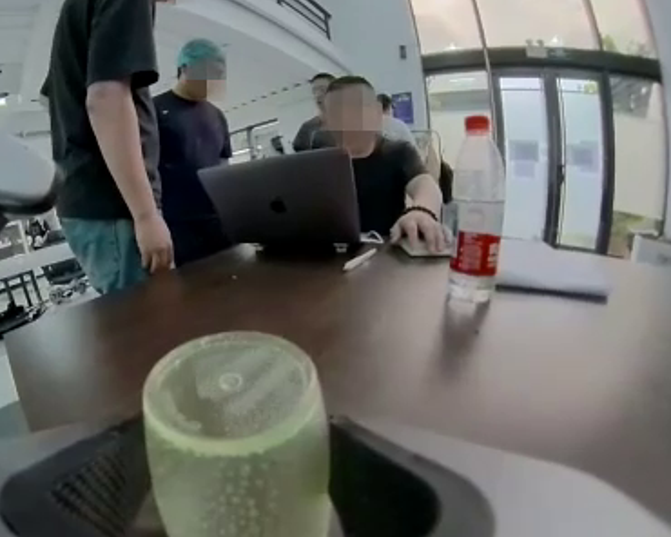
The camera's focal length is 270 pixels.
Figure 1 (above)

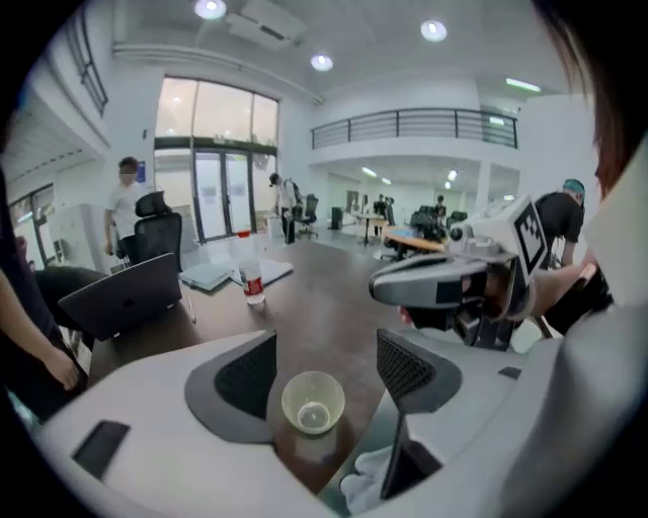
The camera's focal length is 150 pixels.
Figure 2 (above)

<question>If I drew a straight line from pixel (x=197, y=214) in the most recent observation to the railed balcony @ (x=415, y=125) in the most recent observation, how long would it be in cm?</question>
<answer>587.4 cm</answer>
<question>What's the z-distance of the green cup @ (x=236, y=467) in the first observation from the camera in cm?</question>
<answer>6.0 cm</answer>
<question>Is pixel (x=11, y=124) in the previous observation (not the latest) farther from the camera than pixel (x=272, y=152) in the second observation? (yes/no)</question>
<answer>no</answer>
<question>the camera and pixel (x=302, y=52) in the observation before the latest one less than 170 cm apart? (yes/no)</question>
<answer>no</answer>
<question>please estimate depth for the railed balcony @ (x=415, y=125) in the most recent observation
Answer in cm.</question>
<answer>286.4 cm</answer>
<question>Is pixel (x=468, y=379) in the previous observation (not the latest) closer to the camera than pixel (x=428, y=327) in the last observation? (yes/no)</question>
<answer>no</answer>
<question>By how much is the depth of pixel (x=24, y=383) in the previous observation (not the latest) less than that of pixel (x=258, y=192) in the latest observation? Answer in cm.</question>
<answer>398.2 cm</answer>
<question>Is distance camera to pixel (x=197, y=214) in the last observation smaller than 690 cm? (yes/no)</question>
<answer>yes</answer>
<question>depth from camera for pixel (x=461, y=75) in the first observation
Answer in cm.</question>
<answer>342.8 cm</answer>
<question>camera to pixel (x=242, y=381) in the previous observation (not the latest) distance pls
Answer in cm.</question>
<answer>8.1 cm</answer>
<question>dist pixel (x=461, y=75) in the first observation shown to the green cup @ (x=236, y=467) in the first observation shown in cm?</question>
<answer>466.8 cm</answer>
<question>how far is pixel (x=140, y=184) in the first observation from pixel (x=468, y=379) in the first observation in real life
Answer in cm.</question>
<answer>63.7 cm</answer>
